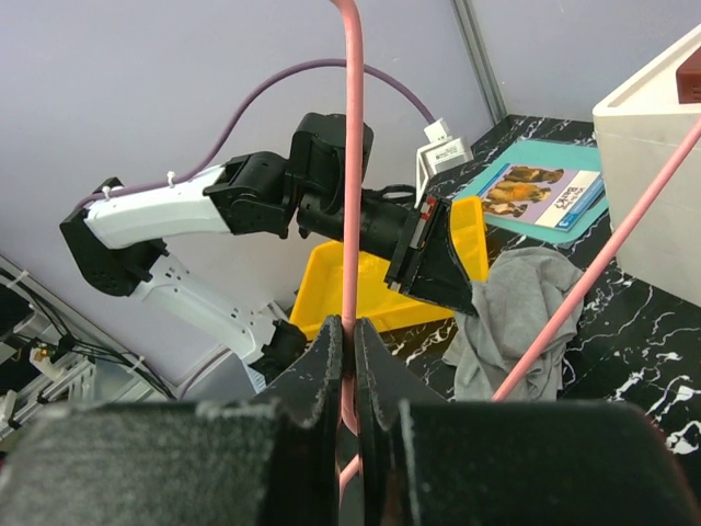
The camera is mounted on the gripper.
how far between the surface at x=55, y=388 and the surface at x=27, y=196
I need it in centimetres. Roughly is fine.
The distance separating the surface at x=55, y=388 and the surface at x=27, y=196 is roughly 72 centimetres.

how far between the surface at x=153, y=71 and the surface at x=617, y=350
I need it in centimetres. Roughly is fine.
The distance separating the surface at x=153, y=71 and the surface at x=617, y=350 is roughly 83 centimetres.

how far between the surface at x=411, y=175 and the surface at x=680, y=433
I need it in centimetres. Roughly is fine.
The distance separating the surface at x=411, y=175 and the surface at x=680, y=433 is roughly 104 centimetres.

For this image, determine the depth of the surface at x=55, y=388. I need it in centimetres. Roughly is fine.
The camera is separated from the surface at x=55, y=388 by 118 centimetres.

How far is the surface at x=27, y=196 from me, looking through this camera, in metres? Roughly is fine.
Seen from the camera, the surface at x=27, y=196 lies at a depth of 0.70 metres.

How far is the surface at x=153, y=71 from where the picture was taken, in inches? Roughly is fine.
The camera sees the surface at x=153, y=71 at a depth of 29 inches.

